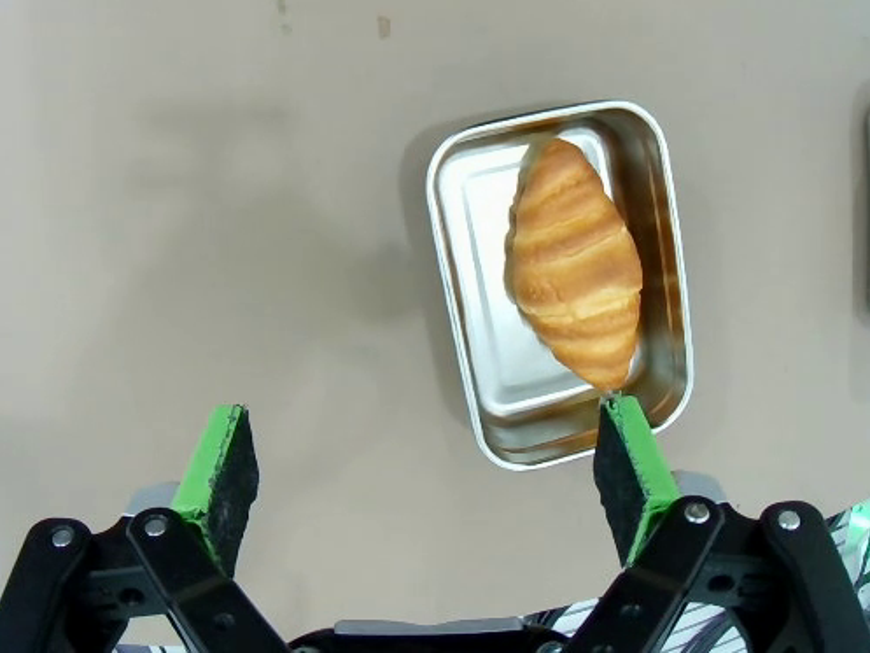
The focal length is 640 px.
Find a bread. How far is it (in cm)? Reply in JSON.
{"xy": [573, 266], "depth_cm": 32.0}
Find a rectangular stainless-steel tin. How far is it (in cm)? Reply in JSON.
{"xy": [534, 412], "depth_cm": 37.7}
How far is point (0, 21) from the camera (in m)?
0.322
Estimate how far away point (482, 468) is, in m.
0.381
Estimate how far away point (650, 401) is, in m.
0.353
